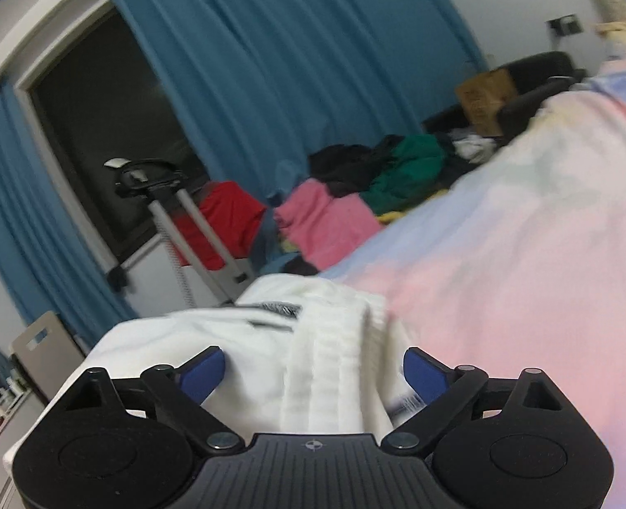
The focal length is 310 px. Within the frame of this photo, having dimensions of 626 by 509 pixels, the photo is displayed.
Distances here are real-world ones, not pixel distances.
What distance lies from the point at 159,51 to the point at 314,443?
163.7 cm

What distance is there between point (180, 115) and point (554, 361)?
145.0cm

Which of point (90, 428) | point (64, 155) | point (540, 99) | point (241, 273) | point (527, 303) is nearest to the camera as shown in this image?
point (90, 428)

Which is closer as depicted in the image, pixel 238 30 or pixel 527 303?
pixel 527 303

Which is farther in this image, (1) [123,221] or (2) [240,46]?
(1) [123,221]

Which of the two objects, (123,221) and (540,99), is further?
(123,221)

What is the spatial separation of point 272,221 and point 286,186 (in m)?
0.18

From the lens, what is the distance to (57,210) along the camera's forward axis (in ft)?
3.88

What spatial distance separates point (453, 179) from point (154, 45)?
144.4 cm

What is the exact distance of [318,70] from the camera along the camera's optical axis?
1.25m

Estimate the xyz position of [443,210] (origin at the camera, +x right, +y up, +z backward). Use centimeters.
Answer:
(16.7, 5.8, -36.8)

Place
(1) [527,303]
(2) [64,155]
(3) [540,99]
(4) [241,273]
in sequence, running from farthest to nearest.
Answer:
1. (2) [64,155]
2. (4) [241,273]
3. (3) [540,99]
4. (1) [527,303]

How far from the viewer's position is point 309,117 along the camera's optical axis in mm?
1320

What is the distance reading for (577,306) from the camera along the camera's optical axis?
15.4 centimetres

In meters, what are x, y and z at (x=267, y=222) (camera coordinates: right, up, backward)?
(-0.184, 0.132, -1.235)

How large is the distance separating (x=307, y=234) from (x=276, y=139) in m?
0.51

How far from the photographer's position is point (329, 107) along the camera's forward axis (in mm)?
1304

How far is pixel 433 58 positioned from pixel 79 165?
2003mm

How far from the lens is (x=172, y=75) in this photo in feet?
3.76

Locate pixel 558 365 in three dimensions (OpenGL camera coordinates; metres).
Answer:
(0.151, -0.064, -0.134)

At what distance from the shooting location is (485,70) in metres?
1.25

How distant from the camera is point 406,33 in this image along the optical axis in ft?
3.94

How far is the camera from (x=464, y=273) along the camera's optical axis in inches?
10.12
